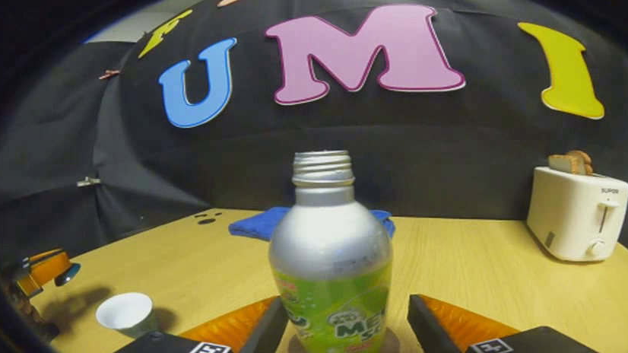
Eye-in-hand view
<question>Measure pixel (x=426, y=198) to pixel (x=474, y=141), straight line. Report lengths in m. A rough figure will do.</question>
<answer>Roughly 0.19 meters</answer>
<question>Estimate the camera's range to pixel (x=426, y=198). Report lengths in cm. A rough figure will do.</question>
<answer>Roughly 53 centimeters</answer>
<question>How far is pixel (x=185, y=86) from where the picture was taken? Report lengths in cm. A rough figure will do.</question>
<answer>Roughly 73 centimeters</answer>
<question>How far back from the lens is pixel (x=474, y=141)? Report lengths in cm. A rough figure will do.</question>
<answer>Roughly 46 centimeters</answer>
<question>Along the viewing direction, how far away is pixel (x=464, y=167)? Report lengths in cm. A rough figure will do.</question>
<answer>Roughly 48 centimeters</answer>
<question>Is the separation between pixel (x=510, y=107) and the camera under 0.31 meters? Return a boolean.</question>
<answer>False</answer>
